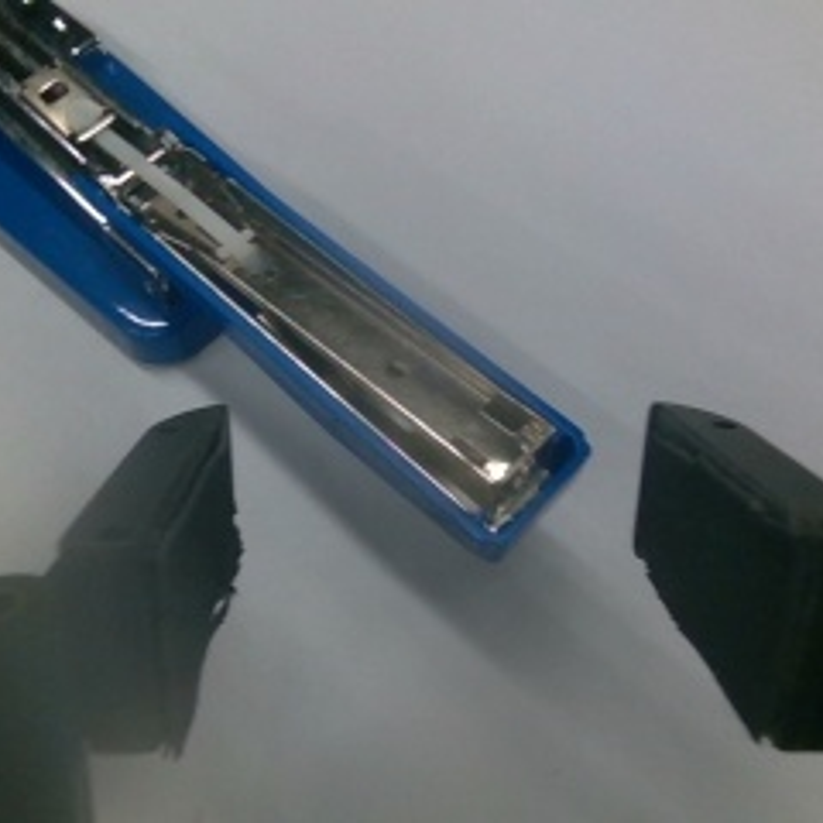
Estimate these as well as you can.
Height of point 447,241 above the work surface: 0 cm.
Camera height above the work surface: 14 cm.
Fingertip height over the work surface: 4 cm.
